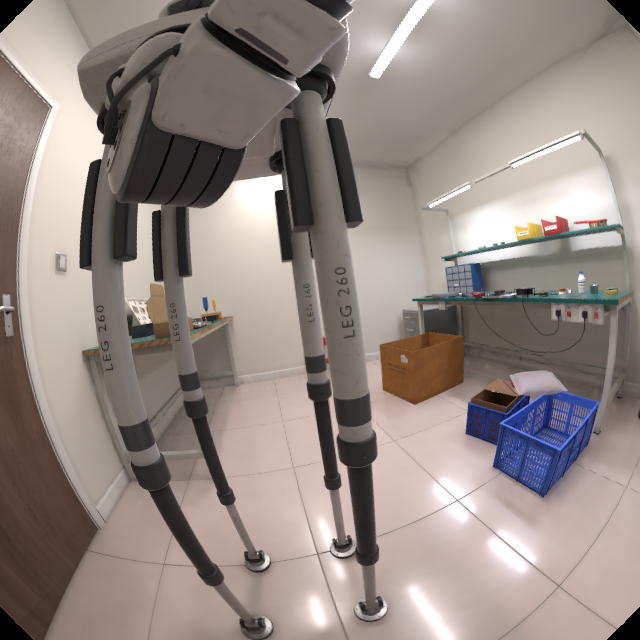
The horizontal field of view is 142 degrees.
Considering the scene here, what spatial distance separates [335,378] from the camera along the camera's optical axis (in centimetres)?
31.8

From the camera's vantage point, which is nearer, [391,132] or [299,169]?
[299,169]

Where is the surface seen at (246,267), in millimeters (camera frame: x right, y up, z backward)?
(-829, 592, -2799)

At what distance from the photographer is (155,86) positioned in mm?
98

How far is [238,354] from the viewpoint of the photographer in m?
2.838

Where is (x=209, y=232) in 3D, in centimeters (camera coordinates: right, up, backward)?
(-126.8, 100.4, -267.1)

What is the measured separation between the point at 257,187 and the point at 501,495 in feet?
11.269

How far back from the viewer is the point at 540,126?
3.722ft

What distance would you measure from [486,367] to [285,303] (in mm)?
2293

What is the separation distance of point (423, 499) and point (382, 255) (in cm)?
281.8

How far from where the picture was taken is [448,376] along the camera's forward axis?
6.286 ft

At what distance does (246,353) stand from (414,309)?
6.663ft

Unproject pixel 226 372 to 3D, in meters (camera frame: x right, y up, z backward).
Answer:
(-1.050, -0.589, -2.738)

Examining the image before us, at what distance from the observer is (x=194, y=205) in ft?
0.629

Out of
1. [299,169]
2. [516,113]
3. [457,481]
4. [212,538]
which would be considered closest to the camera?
[299,169]

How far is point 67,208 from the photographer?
778 millimetres

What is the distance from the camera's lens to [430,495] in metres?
0.868

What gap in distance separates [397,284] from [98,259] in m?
3.278

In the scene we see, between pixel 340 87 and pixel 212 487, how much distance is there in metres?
2.891

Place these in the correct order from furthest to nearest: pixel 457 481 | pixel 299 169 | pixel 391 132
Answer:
pixel 391 132 → pixel 457 481 → pixel 299 169

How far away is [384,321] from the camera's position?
321.8cm

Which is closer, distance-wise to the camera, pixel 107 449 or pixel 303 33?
pixel 303 33

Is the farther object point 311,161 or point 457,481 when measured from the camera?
point 457,481
